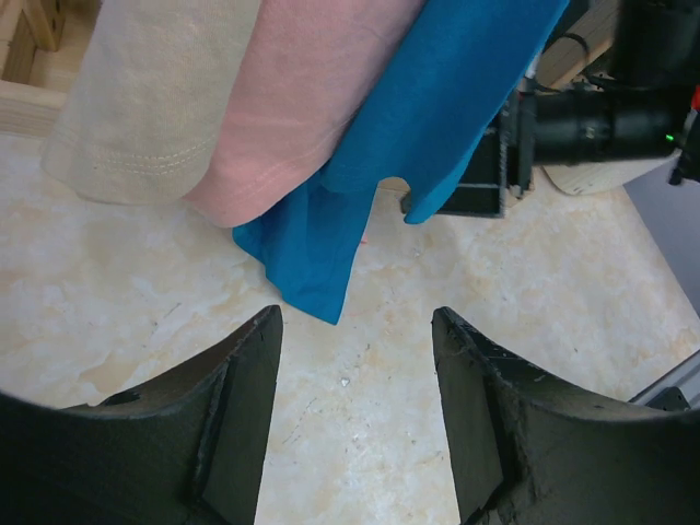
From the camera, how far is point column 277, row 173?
223mm.
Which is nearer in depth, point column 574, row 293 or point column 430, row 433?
Point column 430, row 433.
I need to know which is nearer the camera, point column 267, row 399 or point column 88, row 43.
Point column 267, row 399.
